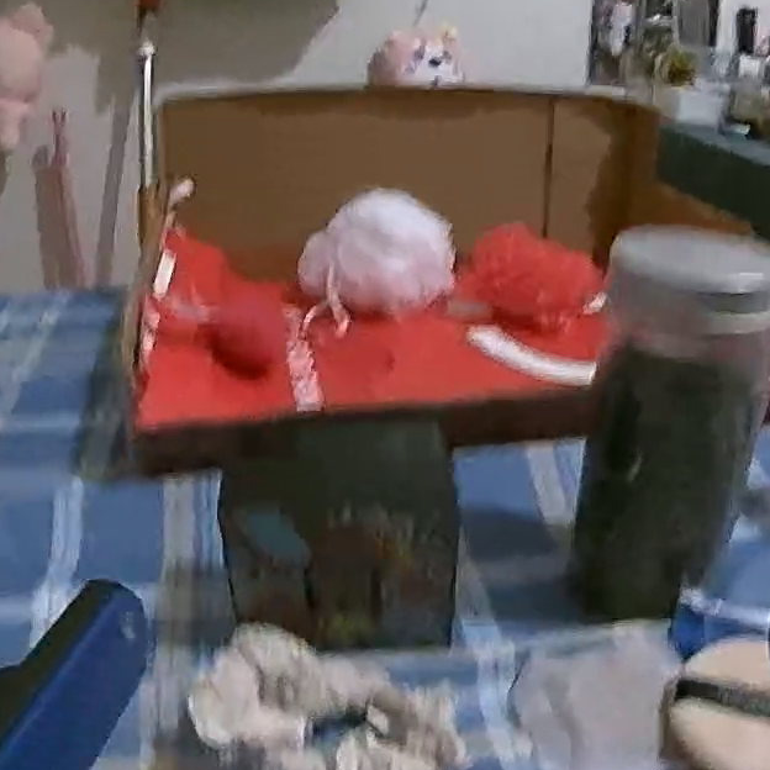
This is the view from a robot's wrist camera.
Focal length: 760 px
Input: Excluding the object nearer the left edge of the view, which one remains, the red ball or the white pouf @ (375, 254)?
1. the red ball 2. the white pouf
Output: 2
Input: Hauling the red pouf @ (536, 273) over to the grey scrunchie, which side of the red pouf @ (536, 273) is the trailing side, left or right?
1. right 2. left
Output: 1
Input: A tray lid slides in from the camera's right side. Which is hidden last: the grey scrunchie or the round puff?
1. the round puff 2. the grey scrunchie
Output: 2
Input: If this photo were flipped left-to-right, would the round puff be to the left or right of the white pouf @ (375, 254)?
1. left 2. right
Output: 1
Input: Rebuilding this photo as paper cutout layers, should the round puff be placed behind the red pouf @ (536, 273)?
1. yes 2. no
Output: 2
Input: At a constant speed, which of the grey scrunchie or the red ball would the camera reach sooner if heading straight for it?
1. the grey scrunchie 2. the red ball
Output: 1
